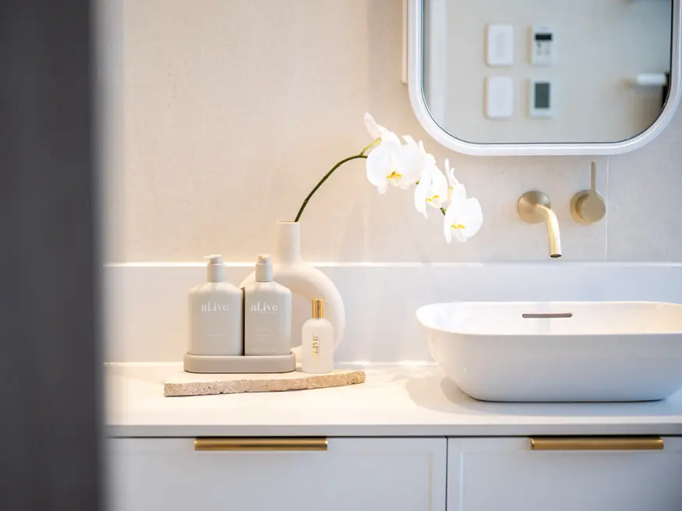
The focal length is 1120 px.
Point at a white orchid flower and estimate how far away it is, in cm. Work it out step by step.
Location: (393, 159)
Opposite edges: (365, 114), (411, 185)
Apparent span = √((411 − 365)² + (185 − 114)²) = 85 px
Physical span ≈ 14.7 cm
Depth = focal length × physical span ÷ apparent span = 1120 × 14.7 ÷ 85 = 193.7 cm
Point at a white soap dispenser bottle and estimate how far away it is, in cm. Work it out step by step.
Location: (216, 315)
Opposite edges: (215, 255), (217, 354)
Apparent span = √((217 − 215)² + (354 − 255)²) = 99 px
Physical span ≈ 17.1 cm
Depth = focal length × physical span ÷ apparent span = 1120 × 17.1 ÷ 99 = 193.5 cm
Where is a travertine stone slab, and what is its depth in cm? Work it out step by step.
Location: (257, 382)
Opposite edges: (164, 386), (363, 377)
Apparent span = √((363 − 164)² + (386 − 377)²) = 199 px
Physical span ≈ 33.7 cm
Depth = focal length × physical span ÷ apparent span = 1120 × 33.7 ÷ 199 = 189.7 cm
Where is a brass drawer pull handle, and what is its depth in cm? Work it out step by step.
Location: (596, 442)
Opposite edges: (531, 444), (662, 442)
Apparent span = √((662 − 531)² + (444 − 442)²) = 131 px
Physical span ≈ 20.2 cm
Depth = focal length × physical span ÷ apparent span = 1120 × 20.2 ÷ 131 = 172.7 cm
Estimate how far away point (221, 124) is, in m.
2.098
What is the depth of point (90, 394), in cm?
78.7
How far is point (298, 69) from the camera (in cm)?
209.5
